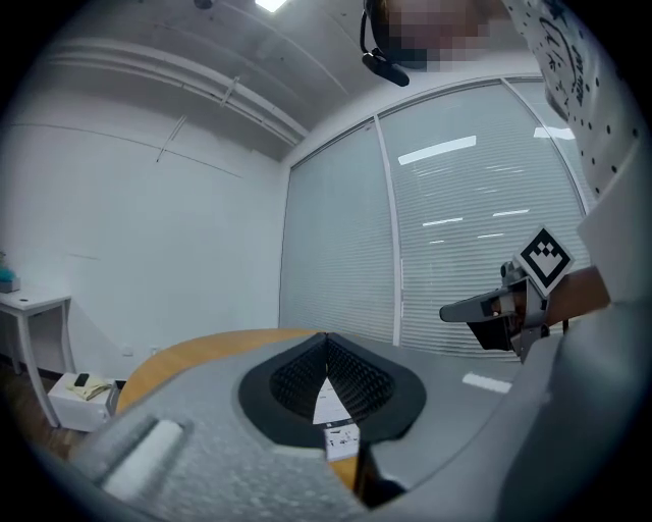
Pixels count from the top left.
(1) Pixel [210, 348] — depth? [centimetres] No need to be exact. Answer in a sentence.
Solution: That's 51cm.
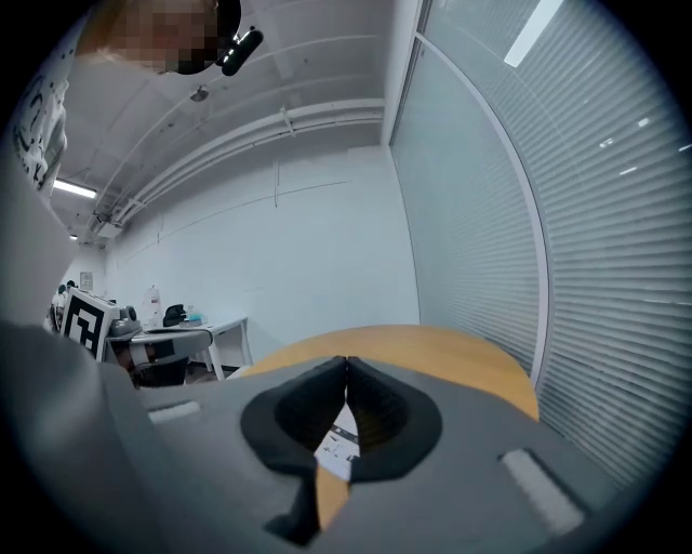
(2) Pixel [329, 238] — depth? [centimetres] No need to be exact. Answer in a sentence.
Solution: That's 172cm.
